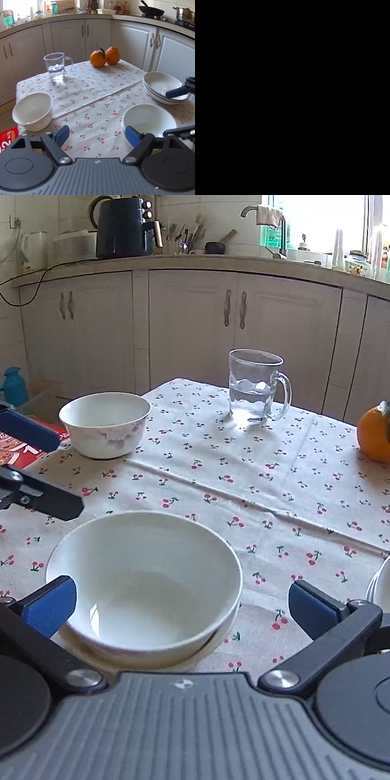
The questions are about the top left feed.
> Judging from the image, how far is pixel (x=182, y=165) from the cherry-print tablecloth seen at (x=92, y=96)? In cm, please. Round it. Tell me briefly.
Pixel (x=182, y=165) and the cherry-print tablecloth seen at (x=92, y=96) sit about 32cm from each other.
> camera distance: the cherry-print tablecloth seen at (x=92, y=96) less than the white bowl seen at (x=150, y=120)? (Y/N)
N
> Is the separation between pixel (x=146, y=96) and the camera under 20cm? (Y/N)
N
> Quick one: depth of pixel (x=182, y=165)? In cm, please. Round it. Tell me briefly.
The z-distance from the camera to pixel (x=182, y=165) is 4cm.
